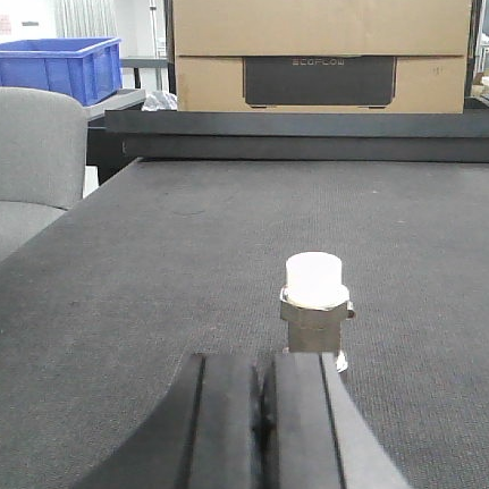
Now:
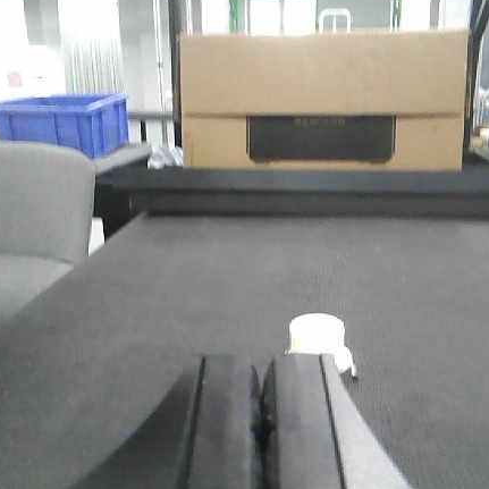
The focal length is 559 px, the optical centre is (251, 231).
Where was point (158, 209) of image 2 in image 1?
[152, 155]
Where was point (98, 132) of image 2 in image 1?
[89, 76]
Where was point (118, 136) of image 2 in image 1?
[111, 82]
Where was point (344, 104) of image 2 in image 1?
[343, 44]
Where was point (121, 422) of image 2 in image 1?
[118, 358]
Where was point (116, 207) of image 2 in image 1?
[110, 153]
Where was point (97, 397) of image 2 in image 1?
[93, 335]
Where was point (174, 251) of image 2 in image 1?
[169, 195]
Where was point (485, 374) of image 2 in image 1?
[480, 312]
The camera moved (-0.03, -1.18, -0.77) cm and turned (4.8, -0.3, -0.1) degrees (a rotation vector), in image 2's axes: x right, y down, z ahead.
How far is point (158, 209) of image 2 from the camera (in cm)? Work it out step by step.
Same point in image 1: (152, 155)
Lens distortion: small
With the camera's turn undone = (152, 155) rotated by (-4.8, 0.3, 0.1) degrees = (156, 202)
Parallax in y = 202 − 209 = -7 px, too small to triangulate
Depth ≈ 91.9 cm
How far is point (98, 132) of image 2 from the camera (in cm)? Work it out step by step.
Same point in image 1: (89, 76)
Lens distortion: small
With the camera's turn undone = (89, 76) rotated by (-4.8, 0.3, 0.1) degrees = (95, 125)
Parallax in y = 125 − 132 = -7 px, too small to triangulate
Depth ≈ 140.6 cm
